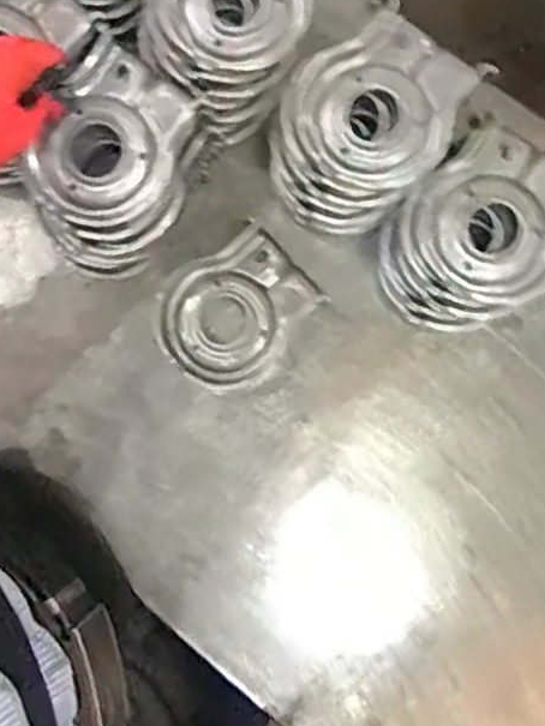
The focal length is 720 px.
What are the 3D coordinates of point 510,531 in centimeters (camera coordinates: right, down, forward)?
(18.1, 12.5, 58.0)

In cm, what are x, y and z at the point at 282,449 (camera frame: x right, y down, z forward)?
(0.7, 6.4, 57.1)

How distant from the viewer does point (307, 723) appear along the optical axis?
1.801 feet

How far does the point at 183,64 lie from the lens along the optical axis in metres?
0.496

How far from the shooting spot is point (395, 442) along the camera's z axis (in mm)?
574

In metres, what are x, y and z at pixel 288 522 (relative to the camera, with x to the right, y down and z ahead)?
(0.011, 0.118, 0.569)

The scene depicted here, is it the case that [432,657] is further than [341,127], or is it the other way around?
[432,657]

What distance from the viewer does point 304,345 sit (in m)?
0.570

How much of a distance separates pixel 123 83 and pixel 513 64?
150.1cm

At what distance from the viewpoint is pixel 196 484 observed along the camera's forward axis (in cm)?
56.2

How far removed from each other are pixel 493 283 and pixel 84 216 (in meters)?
0.292

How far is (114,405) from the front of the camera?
1.849 ft

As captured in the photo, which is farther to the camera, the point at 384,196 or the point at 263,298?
the point at 263,298

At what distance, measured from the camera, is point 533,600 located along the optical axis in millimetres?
565

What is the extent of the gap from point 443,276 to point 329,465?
17.1cm

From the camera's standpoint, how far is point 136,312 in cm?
56.7

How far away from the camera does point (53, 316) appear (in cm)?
57.3

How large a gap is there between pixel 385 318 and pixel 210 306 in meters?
0.138

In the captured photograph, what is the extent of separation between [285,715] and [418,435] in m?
0.223

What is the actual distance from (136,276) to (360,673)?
34.1cm

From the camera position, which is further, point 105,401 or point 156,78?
point 105,401
